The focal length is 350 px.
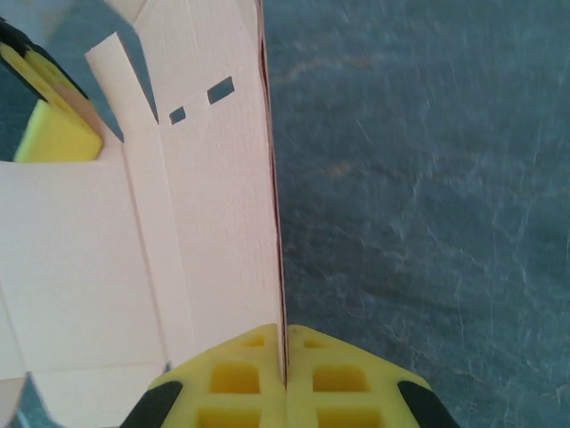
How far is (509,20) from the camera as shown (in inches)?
10.17

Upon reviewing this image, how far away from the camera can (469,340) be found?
0.213 metres

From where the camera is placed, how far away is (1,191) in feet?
0.600

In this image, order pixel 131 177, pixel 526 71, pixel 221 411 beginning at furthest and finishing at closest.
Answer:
pixel 526 71
pixel 131 177
pixel 221 411

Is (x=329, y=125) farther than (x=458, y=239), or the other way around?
(x=329, y=125)

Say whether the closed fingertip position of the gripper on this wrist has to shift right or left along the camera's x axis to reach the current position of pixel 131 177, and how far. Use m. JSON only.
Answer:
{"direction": "left", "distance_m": 0.083}

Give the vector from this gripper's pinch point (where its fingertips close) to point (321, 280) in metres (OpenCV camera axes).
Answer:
(0.025, 0.016, 0.167)

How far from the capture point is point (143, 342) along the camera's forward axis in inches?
7.49

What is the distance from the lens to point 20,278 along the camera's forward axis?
0.186m

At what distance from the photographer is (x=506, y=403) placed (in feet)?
0.648

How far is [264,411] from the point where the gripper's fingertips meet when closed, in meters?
0.037

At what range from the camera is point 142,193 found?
0.181m

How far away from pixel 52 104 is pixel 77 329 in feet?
0.396

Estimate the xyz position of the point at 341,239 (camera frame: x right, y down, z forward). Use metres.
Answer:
(0.040, 0.021, 0.263)

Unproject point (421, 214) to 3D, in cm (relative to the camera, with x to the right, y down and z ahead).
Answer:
(9.4, 0.2, 24.5)

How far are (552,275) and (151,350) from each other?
0.236 metres

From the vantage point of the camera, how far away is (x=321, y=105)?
0.995ft

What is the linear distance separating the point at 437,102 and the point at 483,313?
154 mm

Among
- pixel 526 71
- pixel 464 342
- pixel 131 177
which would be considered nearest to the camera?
pixel 131 177

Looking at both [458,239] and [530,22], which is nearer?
[458,239]

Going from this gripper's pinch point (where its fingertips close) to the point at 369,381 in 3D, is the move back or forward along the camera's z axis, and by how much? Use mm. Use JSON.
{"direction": "back", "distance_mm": 28}

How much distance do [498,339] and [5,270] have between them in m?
0.283

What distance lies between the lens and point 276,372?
6.8 centimetres

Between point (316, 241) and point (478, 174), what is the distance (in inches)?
4.87

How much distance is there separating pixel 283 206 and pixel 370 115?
10.2 centimetres

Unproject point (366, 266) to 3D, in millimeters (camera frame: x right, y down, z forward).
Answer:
(56, 40, 250)
